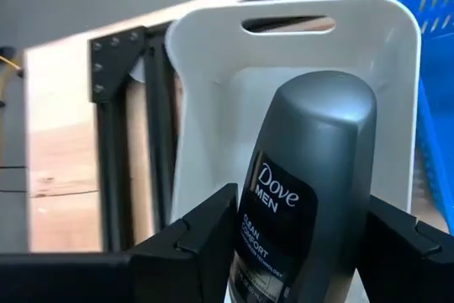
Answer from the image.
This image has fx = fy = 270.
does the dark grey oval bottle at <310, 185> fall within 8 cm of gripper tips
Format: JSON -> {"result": true}
